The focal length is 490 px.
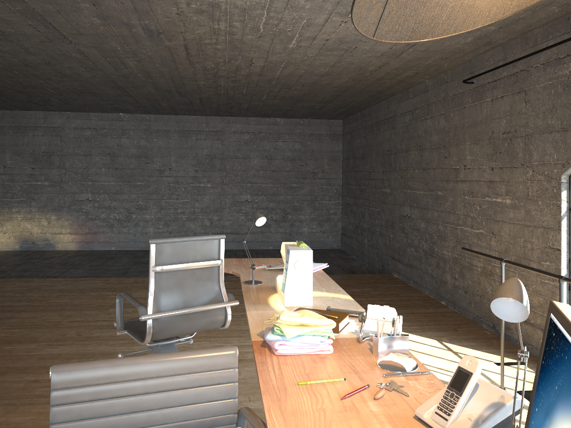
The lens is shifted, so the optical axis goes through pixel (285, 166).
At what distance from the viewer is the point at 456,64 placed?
16.4ft

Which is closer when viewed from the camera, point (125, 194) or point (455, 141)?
point (455, 141)

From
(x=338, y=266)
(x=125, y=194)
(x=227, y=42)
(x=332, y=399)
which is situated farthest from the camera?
(x=125, y=194)

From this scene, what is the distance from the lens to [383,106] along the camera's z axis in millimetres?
7382

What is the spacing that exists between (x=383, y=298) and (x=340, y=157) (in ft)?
15.5

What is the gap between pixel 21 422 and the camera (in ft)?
8.71

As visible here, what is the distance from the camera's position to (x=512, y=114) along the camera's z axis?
4104mm

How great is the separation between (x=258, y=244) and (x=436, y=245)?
4.79m

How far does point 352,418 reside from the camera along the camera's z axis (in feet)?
4.07

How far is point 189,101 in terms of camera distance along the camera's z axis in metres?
7.76

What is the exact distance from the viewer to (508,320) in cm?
97

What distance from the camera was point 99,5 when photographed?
11.2 ft

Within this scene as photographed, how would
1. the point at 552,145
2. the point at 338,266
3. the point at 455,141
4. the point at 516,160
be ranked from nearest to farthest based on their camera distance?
the point at 552,145
the point at 516,160
the point at 455,141
the point at 338,266

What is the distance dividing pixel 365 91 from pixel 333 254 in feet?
11.9

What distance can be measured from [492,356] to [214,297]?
2.31 m

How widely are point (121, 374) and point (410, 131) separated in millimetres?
5535

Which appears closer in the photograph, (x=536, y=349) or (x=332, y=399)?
(x=332, y=399)

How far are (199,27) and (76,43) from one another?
4.30ft

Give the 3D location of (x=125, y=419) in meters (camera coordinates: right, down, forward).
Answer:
(-0.41, 0.66, 1.27)

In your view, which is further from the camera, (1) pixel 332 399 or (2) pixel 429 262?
(2) pixel 429 262

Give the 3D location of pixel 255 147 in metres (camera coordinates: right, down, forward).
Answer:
(-0.59, -0.36, 9.71)

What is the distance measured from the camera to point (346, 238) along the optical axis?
9500 millimetres

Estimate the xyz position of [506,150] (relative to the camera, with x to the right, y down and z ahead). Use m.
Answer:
(1.87, -0.14, 4.18)
